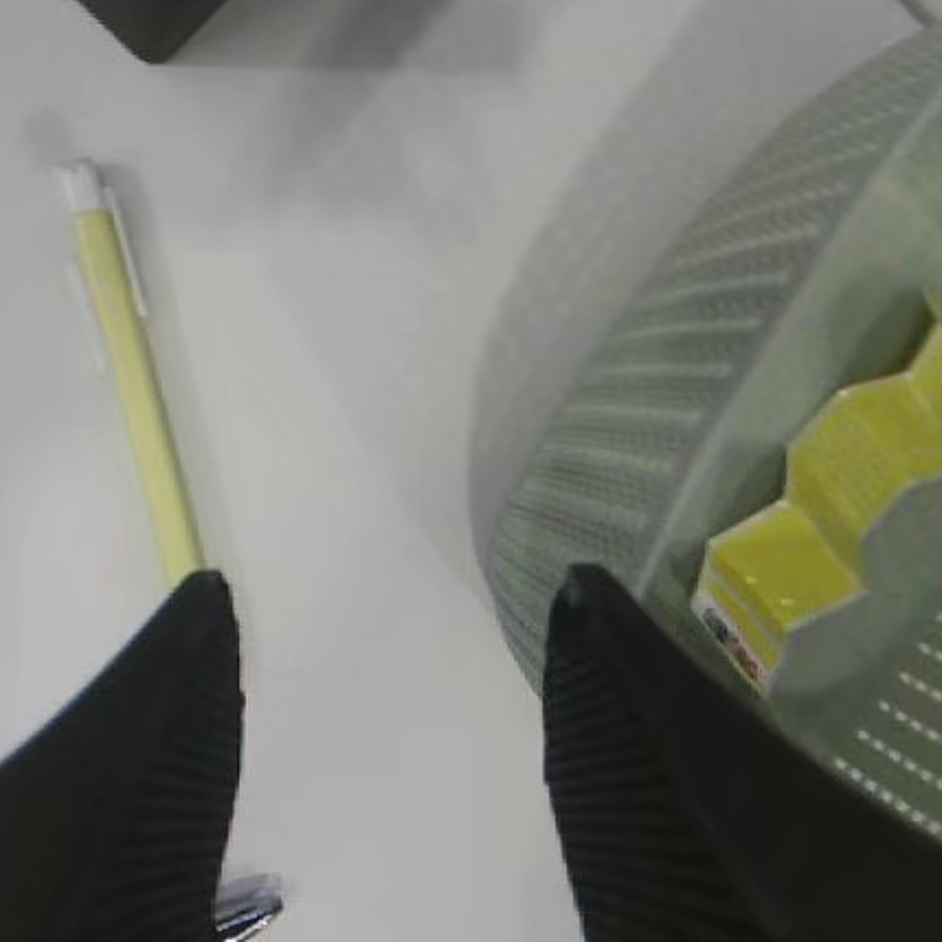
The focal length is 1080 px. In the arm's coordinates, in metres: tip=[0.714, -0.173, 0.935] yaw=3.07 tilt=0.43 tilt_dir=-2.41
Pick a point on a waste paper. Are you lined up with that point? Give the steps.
Waste paper: pixel (846, 492)
Where the gripper would land: (195, 411)
Error right in the image: about 0.182 m
Error up in the image: about -0.032 m
Image right, in the arm's axes = (cos(yaw), sin(yaw)) = (cos(3.07), sin(3.07)) = (-0.997, 0.072)
Image up, in the arm's axes = (-sin(yaw), cos(yaw)) = (-0.072, -0.997)
Move = error right * image right + error up * image up = 0.182 * (-0.997, 0.072) + (-0.032) * (-0.072, -0.997) = (-0.179, 0.045) m
Target = tip + move = (0.714, -0.173) + (-0.179, 0.045) = (0.535, -0.128) m
Distance to move = sqrt((-0.179)^2 + 0.045^2) = 0.185 m
Lined up (within 0.02 m)? 0.185 >= 0.02, so no
